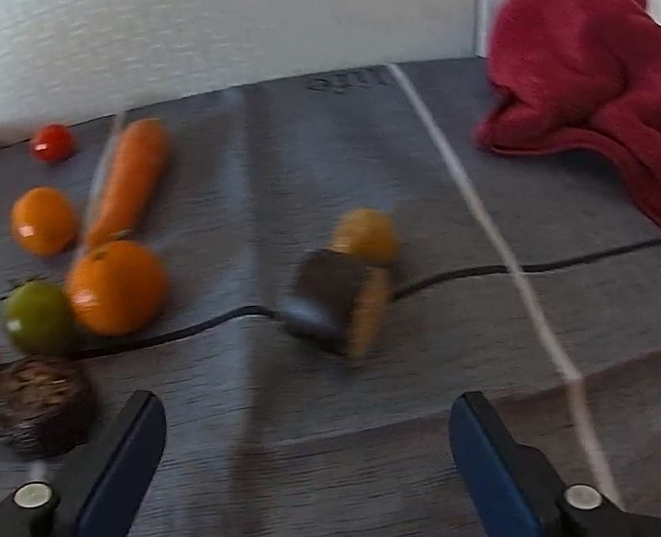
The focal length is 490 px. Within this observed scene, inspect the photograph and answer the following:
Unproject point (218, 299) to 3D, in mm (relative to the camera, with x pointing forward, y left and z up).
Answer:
(191, 44, -13)

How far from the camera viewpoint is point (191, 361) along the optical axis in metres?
0.174

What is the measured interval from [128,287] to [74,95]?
0.699ft

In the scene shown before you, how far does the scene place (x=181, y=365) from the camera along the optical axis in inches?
6.85

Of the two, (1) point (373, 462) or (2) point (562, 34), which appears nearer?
(1) point (373, 462)

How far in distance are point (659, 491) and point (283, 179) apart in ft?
0.702

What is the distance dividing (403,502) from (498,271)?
99mm

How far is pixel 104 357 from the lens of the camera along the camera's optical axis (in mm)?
180

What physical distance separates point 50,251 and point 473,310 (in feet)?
0.650

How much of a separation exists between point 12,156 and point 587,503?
0.387m

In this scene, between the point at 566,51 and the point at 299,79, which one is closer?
the point at 566,51

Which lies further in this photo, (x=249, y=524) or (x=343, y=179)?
(x=343, y=179)

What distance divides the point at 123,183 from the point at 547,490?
223mm

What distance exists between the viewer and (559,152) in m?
0.239

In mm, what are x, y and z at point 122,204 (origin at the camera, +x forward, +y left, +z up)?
(218, 99, 31)

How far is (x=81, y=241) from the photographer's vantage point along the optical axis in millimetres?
231

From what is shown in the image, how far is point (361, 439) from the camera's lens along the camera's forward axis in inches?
5.84

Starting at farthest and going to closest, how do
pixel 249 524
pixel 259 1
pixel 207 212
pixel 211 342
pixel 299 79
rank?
1. pixel 299 79
2. pixel 259 1
3. pixel 207 212
4. pixel 211 342
5. pixel 249 524

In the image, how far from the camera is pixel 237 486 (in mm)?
141

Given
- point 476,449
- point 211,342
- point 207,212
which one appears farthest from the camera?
point 207,212

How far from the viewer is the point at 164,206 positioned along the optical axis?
23.8cm

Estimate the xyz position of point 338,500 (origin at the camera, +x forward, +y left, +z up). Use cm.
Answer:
(13.7, -0.3, -7.0)

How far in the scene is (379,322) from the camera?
17.9 cm
